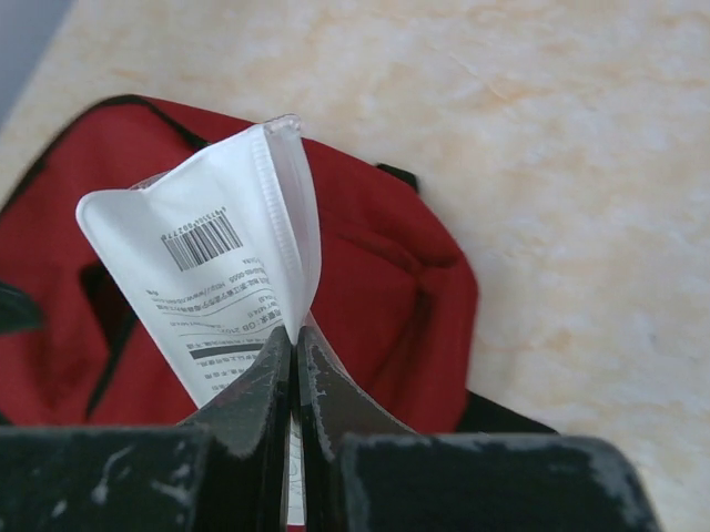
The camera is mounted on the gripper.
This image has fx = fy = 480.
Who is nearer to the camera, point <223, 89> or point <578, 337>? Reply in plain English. In the comparison between point <223, 89> and point <578, 337>, the closer to the camera is point <578, 337>.
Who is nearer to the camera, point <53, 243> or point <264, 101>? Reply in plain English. In the comparison between point <53, 243> and point <264, 101>, the closer to the camera is point <53, 243>.
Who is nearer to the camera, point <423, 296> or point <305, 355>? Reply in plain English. In the comparison between point <423, 296> and point <305, 355>, the closer to the camera is point <305, 355>.
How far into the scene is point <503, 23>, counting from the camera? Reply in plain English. From the lens, point <503, 23> is about 43.4 centimeters away.
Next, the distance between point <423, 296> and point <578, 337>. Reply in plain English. From point <423, 296> to point <578, 337> it is 11.7 centimeters.
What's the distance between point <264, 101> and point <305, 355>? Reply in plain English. The 3D distance between point <264, 101> and point <305, 355> comes to 41.6 centimeters.
